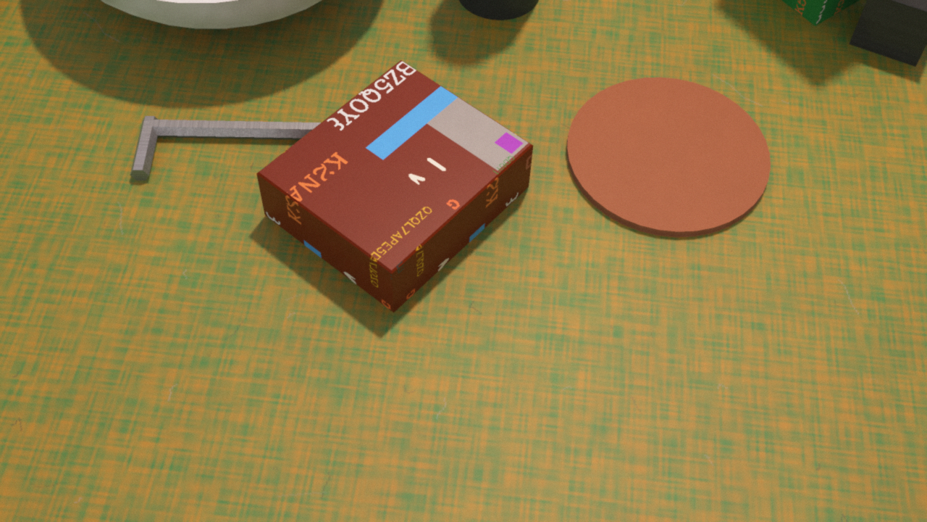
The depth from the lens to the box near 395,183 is 45.1 cm.
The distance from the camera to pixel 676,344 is 44.4 cm.
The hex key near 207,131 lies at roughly 49.6 cm from the camera.
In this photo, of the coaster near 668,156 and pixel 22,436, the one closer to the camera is pixel 22,436.
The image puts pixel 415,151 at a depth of 46.1 cm.
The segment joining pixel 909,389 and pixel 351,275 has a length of 22.4 cm.
